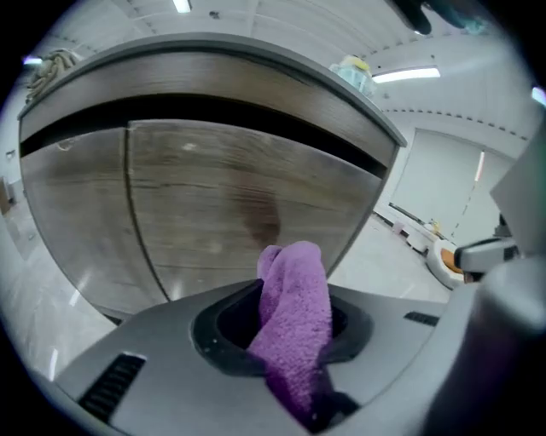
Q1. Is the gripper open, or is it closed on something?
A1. The gripper appears closed on a purple cloth.

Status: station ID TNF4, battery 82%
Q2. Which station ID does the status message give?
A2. The station ID is TNF4.

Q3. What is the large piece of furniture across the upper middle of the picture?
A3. A wood-grain cabinet

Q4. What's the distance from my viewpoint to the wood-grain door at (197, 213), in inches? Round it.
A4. 5

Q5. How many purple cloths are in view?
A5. Just one

